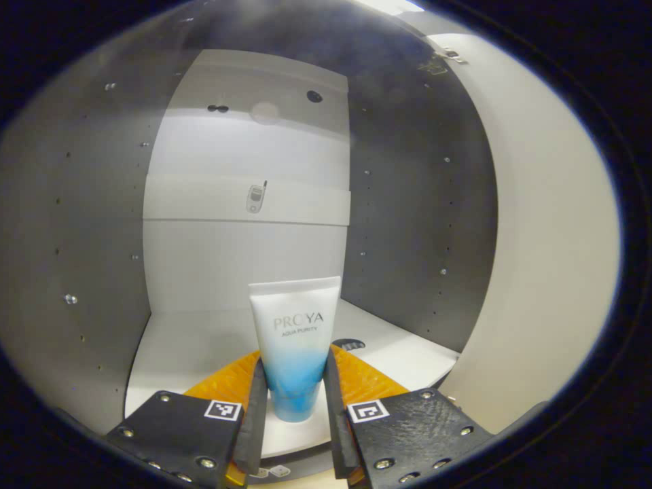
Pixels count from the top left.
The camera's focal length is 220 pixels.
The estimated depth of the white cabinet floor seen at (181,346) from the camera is 192 mm.
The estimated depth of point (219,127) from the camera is 282 mm.
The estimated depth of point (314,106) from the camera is 375 mm.
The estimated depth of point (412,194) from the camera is 306 mm.
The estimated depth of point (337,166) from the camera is 410 mm.
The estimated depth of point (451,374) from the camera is 206 mm.
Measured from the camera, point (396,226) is 334 mm away.
